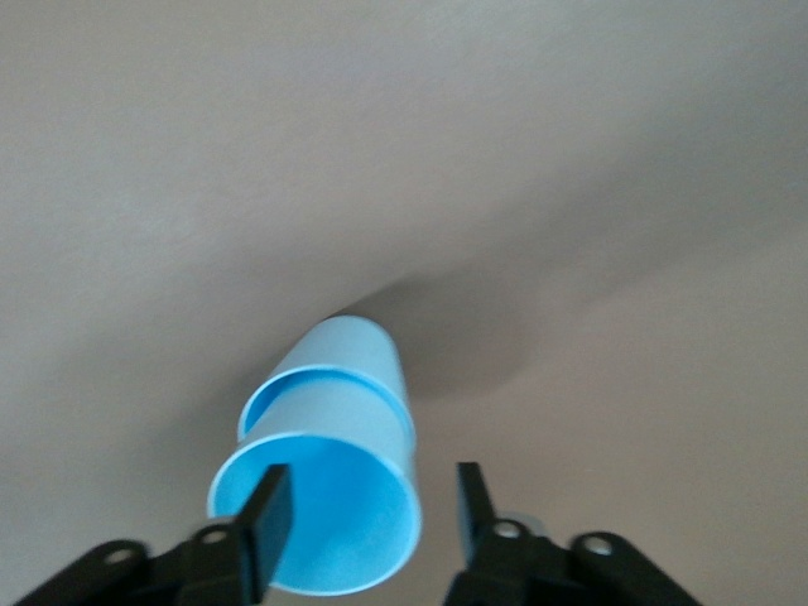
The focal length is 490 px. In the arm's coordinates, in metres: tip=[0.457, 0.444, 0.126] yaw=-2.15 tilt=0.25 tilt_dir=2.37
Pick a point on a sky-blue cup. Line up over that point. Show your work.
Sky-blue cup: pixel (341, 537)
Where the gripper would land: (392, 360)
Gap right in the picture ≈ -0.014 m
Gap up in the picture ≈ -0.030 m
Picture right, in the arm's axes = (cos(yaw), sin(yaw)) = (cos(-2.15), sin(-2.15)) = (-0.547, -0.837)
Picture up, in the arm's axes = (-sin(yaw), cos(yaw)) = (0.837, -0.547)
Move = gap right × picture right + gap up × picture up = -0.014 × (-0.547, -0.837) + (-0.030) × (0.837, -0.547) = (-0.017, 0.028) m
Goal = tip + move = (0.457, 0.444) + (-0.017, 0.028) = (0.440, 0.472) m
Distance to move = √((-0.017)² + 0.028²) = 0.033 m
Lined up to begin with (within 0.02 m)? 0.033 ≥ 0.02, so no
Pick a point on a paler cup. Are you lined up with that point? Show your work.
Paler cup: pixel (352, 344)
Where the gripper would land: (392, 360)
Gap right in the picture ≈ -0.017 m
Gap up in the picture ≈ 0.017 m
Picture right, in the arm's axes = (cos(yaw), sin(yaw)) = (cos(-2.15), sin(-2.15)) = (-0.547, -0.837)
Picture up, in the arm's axes = (-sin(yaw), cos(yaw)) = (0.837, -0.547)
Move = gap right × picture right + gap up × picture up = -0.017 × (-0.547, -0.837) + 0.017 × (0.837, -0.547) = (0.024, 0.005) m
Goal = tip + move = (0.457, 0.444) + (0.024, 0.005) = (0.481, 0.449) m
Distance to move = √(0.024² + 0.005²) = 0.025 m
Lined up (within 0.02 m)? 0.025 ≥ 0.02, so no
